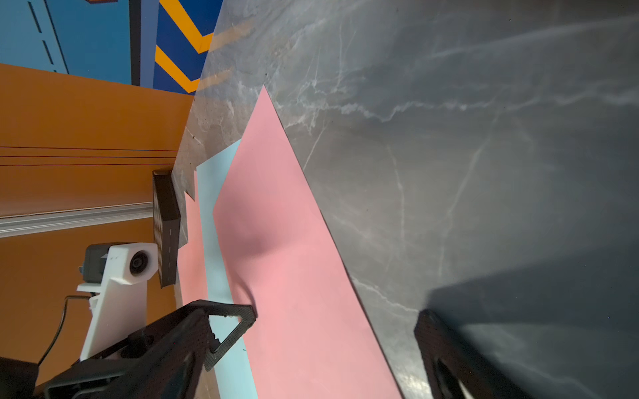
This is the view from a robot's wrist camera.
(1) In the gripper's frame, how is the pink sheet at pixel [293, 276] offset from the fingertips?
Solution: Left: 0.016 meters / down: 0.045 meters / forward: 0.069 meters.
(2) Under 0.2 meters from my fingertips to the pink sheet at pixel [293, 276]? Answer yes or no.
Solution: Yes.
